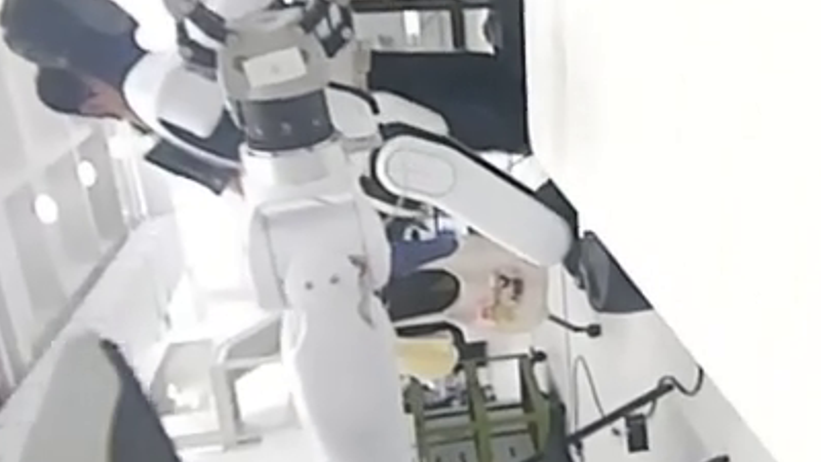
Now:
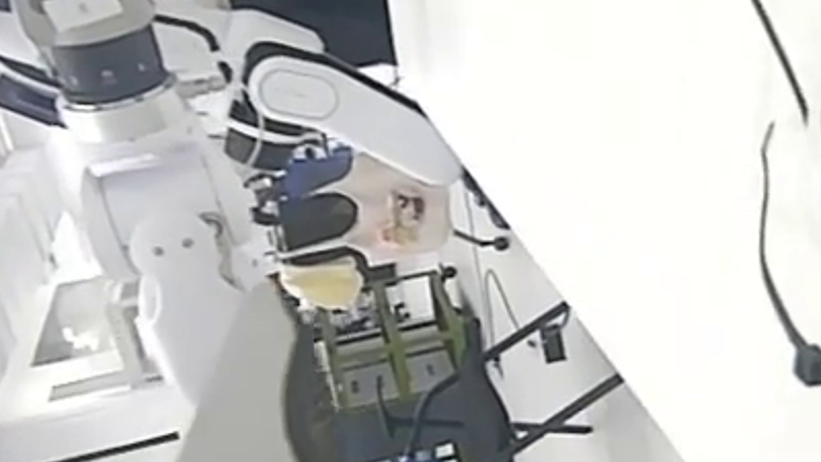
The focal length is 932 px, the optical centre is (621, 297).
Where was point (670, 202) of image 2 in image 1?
[795, 239]
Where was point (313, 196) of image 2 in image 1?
[418, 271]
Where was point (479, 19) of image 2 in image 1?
[618, 92]
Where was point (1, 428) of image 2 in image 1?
out of view
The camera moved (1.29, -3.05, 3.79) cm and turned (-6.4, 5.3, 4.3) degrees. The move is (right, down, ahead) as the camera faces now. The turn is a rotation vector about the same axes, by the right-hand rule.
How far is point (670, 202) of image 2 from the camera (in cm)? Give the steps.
Match in image 1: (795, 239)
Lens distortion: small
Corrected for the turn = (795, 239) rotated by (6.4, -5.3, -4.3) degrees = (700, 125)
Disparity in y = 125 − 202 = -77 px
Pixels from centre = 125 − 297 = -172 px
Depth = (focal length × move down − pixels from centre × move ahead) ÷ disparity = (932 × (-3.05) − (-172) × 3.79) ÷ (-77) = (-2842.6 − (-651.88)) ÷ (-77) = -2190.72 ÷ (-77) = 28.5 cm
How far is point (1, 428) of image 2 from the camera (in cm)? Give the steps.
Match in image 1: out of view, so can't triangulate
Depth by eye ≈ 502.4 cm
